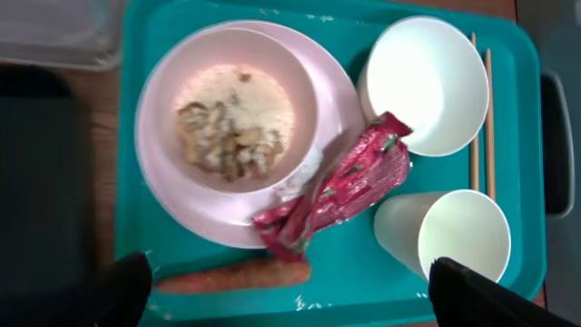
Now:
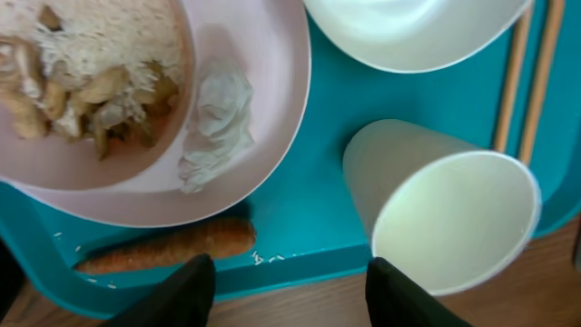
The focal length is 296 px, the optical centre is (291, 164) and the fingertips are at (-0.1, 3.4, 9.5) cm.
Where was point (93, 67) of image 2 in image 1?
[247, 125]
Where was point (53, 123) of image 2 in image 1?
[203, 157]
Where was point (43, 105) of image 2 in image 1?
[206, 143]
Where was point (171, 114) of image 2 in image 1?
[274, 165]
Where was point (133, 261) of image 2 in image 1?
[211, 279]
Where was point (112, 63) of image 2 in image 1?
[257, 125]
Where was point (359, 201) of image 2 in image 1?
[391, 244]
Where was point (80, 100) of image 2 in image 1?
[234, 141]
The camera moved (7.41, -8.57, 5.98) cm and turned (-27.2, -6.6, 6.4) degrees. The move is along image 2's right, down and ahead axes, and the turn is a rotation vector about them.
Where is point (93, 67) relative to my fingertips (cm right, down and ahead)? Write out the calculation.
Match in image 1: (247, 125)
Lens distortion: small
Corrected for the turn = (247, 125) rotated by (27.2, 6.6, -6.4) degrees = (263, -34)
Shift in x = 263 − 93 = 170 px
Pixels from centre = 263 − 291 = -28 px
Depth = (focal length × move right − pixels from centre × move ahead) ÷ shift = (296 × 7.41 − (-28) × 5.98) ÷ 170 = (2193.36 − (-167.44)) ÷ 170 = 2360.8 ÷ 170 = 13.9 cm
Right of the camera = (x − centre x) × depth ÷ focal length = (93 − 291) × 13.9 ÷ 296 = -9.3 cm
Down from the camera = (y − centre y) × depth ÷ focal length = (67 − 164) × 13.9 ÷ 296 = -4.6 cm
Offset = (right, down, depth) − fingertips = (-9.3, -4.6, 13.9) − (-0.1, 3.4, 9.5) = (-9.2, -8.0, 4.4) cm
If I closed now, would that point be between the fingertips? no
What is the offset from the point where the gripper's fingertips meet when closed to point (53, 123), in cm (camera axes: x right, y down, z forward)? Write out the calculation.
Match in image 1: (203, 157)
Lens distortion: small
Corrected for the turn = (203, 157) rotated by (27.2, 6.6, -6.4) degrees = (222, 15)
Shift in x = 222 − 53 = 169 px
Pixels from centre = 222 − 291 = -69 px
Depth = (focal length × move right − pixels from centre × move ahead) ÷ shift = (296 × 7.41 − (-69) × 5.98) ÷ 169 = (2193.36 − (-412.62)) ÷ 169 = 2605.98 ÷ 169 = 15.4 cm
Right of the camera ≈ -12.6 cm
Down from the camera ≈ -2.1 cm
Offset = (right, down, depth) − fingertips = (-12.6, -2.1, 15.4) − (-0.1, 3.4, 9.5) = (-12.5, -5.5, 5.9) cm
If I closed now, would that point be between the fingertips? no
